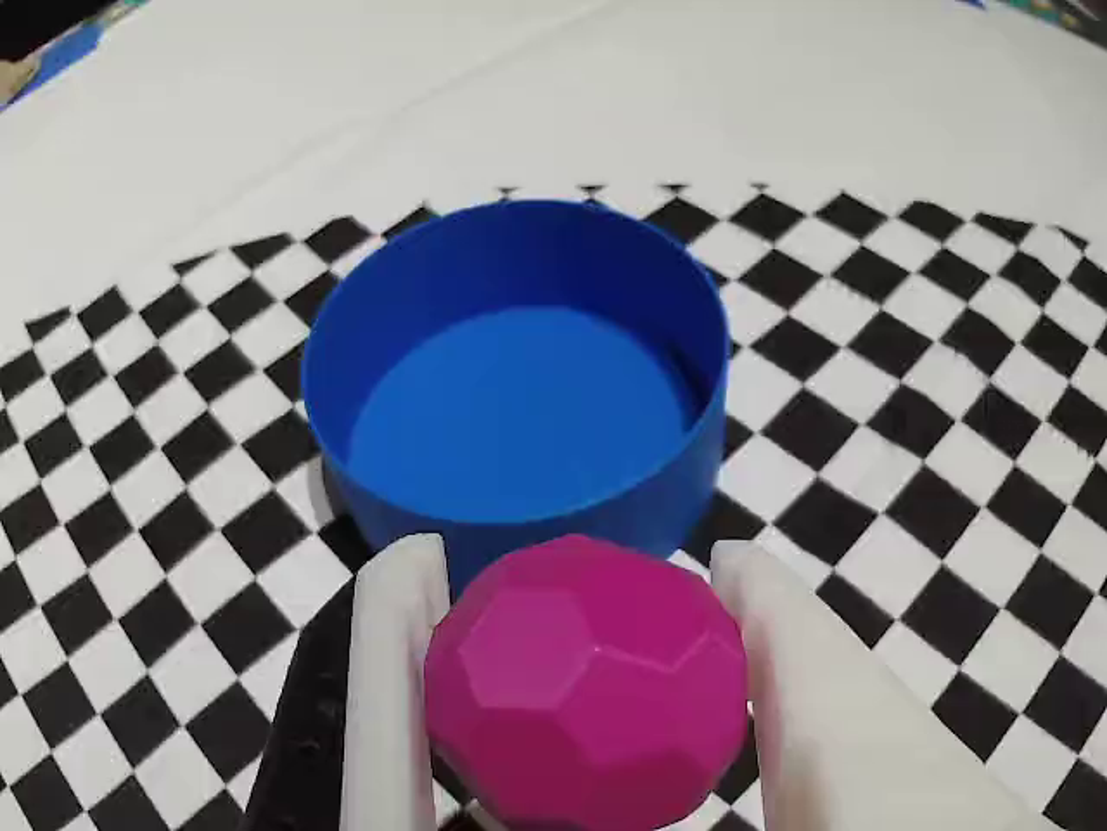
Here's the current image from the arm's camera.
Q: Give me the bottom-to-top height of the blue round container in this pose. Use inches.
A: 1.6 inches
